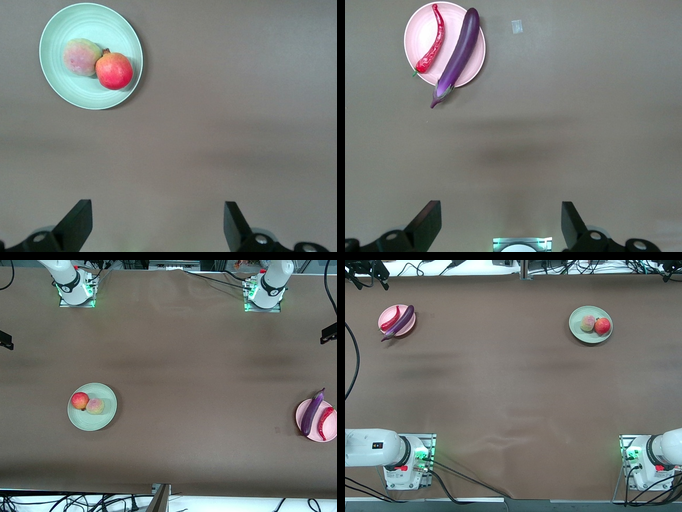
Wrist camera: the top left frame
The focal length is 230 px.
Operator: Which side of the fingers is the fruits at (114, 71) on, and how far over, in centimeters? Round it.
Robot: Left 11 centimetres.
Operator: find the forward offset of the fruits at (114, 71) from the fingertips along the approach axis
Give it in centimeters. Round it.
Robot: 31 centimetres.
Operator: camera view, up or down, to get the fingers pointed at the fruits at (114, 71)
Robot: Up.
